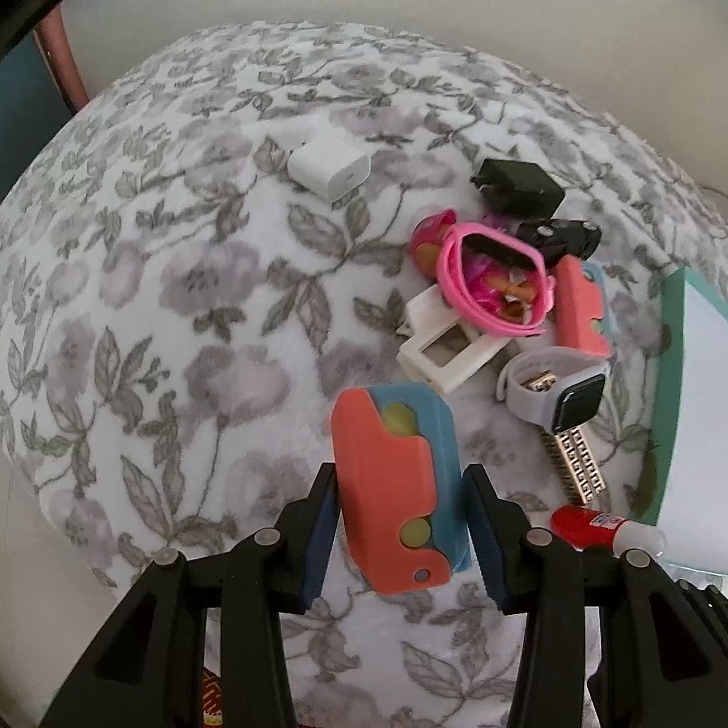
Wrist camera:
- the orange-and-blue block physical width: 3.9 centimeters
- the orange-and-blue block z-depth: 10.1 centimeters
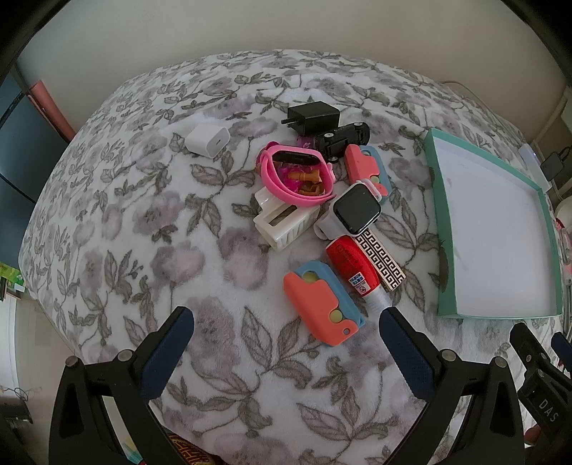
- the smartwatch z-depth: 15.9 centimeters
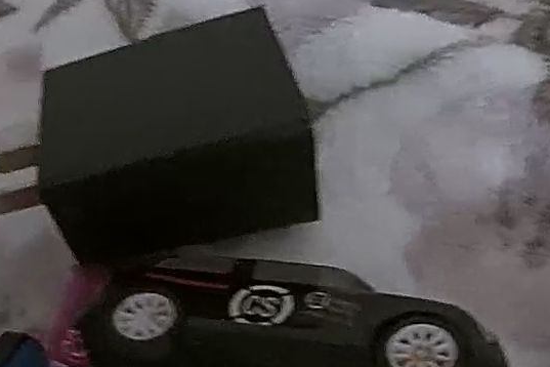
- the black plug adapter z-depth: 10.7 centimeters
